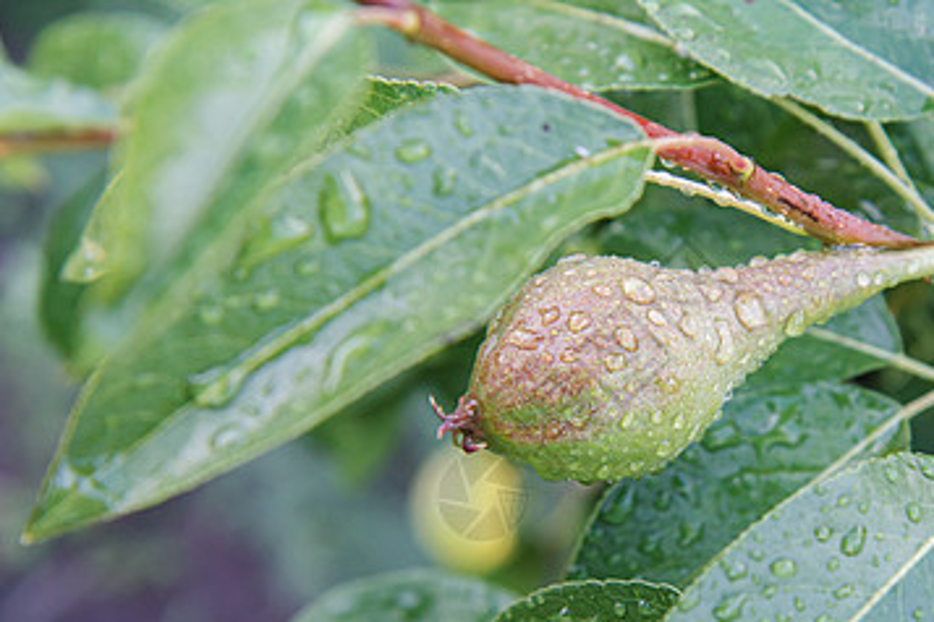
Prompt: Distance of the green leaf at x=341, y=291 from the lens?
Response: Around 0.159 m.

